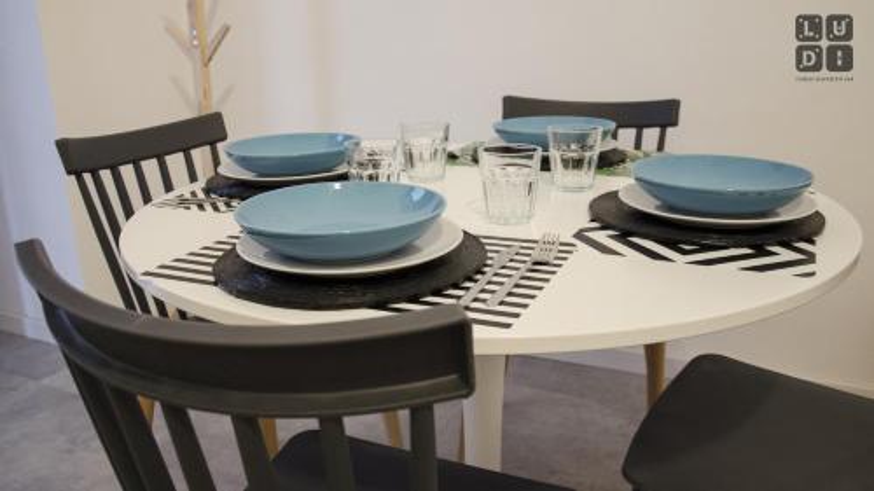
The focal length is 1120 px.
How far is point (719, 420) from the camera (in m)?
1.423
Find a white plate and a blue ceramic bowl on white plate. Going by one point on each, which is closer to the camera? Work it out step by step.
White plate: at (369, 268), depth ≈ 117.0 cm
Blue ceramic bowl on white plate: at (339, 219), depth ≈ 133.9 cm
Compare the depths: 117.0 < 133.9
Closer to the camera: white plate
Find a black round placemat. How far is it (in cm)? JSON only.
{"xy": [346, 289], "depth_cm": 115.7}
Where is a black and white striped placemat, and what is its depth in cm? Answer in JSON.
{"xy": [476, 311], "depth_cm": 111.5}
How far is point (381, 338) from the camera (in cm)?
87.1
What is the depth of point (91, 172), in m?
1.700
